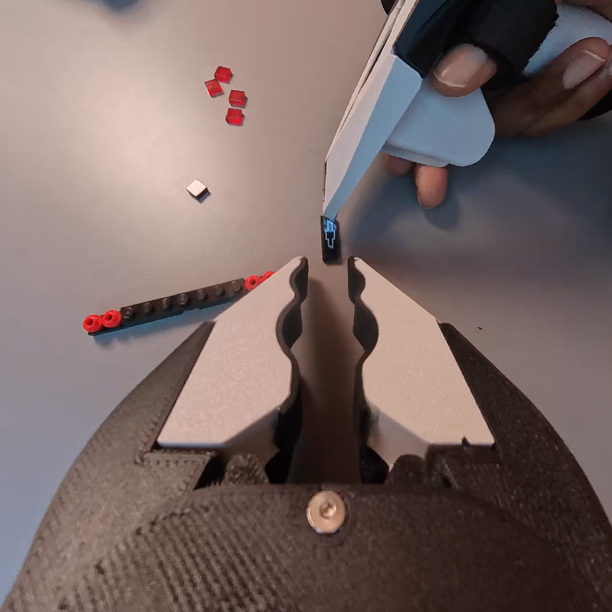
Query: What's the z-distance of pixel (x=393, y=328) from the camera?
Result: ~9.2 centimetres
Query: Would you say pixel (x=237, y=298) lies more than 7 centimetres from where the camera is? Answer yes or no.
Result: yes
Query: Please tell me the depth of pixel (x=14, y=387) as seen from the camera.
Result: ~15.2 centimetres
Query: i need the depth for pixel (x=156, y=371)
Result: ~8.2 centimetres
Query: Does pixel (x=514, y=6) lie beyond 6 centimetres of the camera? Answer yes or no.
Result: yes
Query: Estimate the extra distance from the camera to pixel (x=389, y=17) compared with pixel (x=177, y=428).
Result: ~7.5 centimetres
